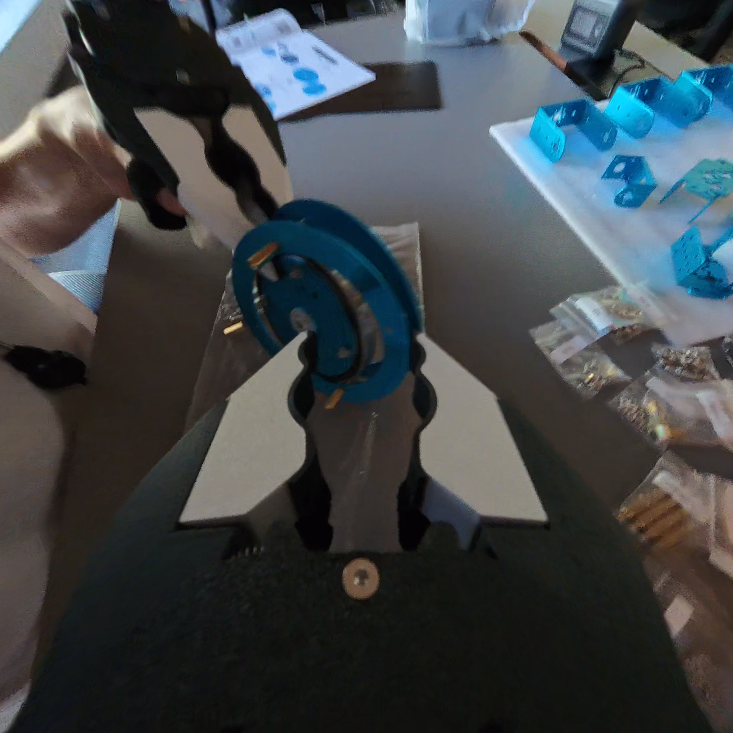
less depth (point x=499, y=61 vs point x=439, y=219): point x=439, y=219
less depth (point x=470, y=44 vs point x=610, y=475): point x=610, y=475
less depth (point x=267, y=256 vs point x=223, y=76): point x=267, y=256
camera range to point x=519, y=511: 0.063 m
